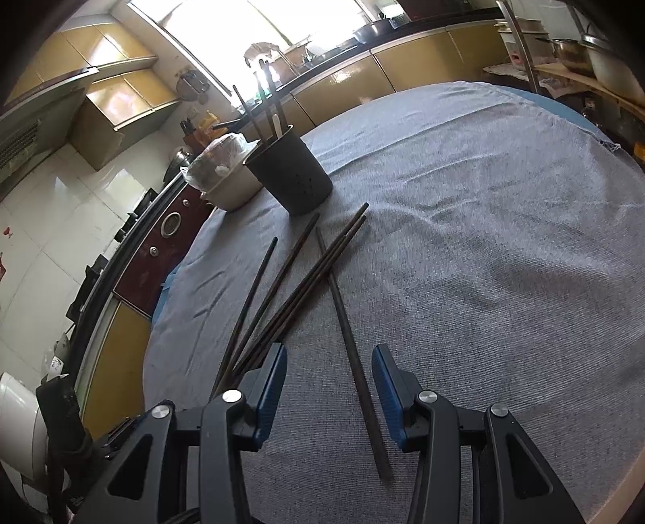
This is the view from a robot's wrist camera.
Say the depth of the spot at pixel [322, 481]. roughly 11.9 centimeters
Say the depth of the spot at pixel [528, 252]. roughly 12.4 centimeters
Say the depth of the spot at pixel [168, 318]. roughly 42.3 centimeters
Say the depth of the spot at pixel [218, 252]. roughly 43.7 centimeters
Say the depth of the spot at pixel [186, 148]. roughly 130.7 centimeters
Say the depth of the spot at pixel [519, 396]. roughly 8.9 centimeters
